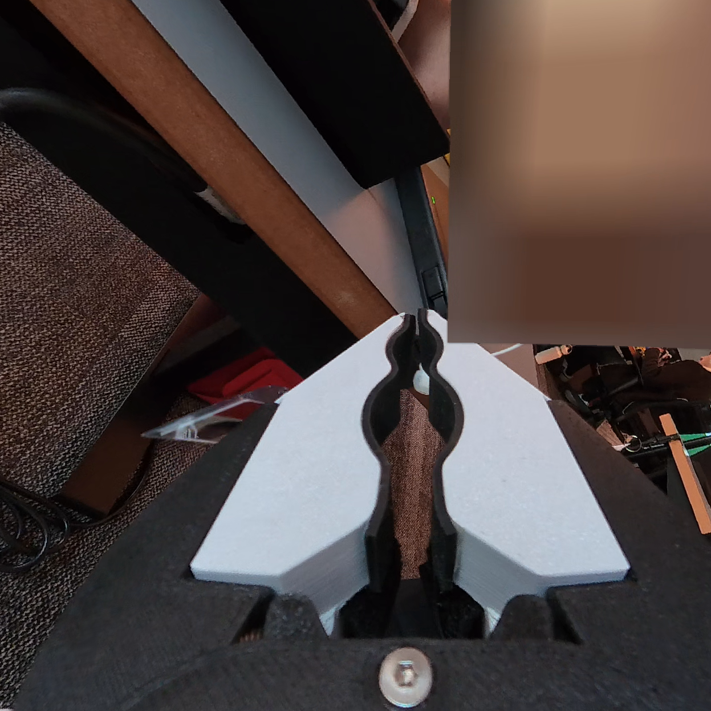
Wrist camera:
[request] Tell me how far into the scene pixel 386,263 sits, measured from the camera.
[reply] ~26.2 centimetres.
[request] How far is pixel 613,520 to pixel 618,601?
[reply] ~1.3 centimetres.
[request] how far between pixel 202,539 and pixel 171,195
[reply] ~25.9 centimetres.
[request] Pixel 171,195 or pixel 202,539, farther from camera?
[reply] Pixel 171,195.
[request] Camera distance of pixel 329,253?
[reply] ~23.3 centimetres.
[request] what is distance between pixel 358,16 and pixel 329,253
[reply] ~10.2 centimetres.
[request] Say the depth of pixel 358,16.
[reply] ~20.0 centimetres.
